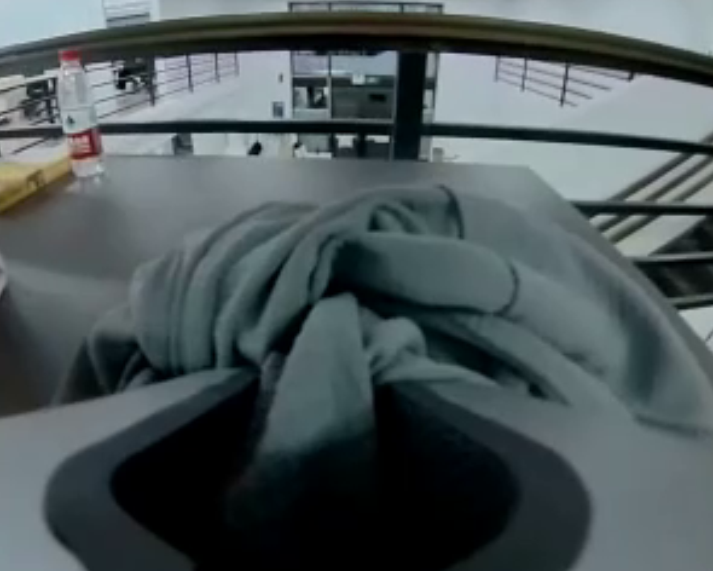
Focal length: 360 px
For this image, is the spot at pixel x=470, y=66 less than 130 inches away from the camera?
No.
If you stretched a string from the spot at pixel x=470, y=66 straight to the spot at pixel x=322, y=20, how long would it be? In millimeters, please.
7380 millimeters.
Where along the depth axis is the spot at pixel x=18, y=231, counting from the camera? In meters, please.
0.376 meters.
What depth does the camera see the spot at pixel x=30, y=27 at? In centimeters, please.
338.1 centimeters.
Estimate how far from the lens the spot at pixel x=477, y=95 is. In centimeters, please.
682.9 centimeters.
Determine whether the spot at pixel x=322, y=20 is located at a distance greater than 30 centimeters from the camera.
Yes.
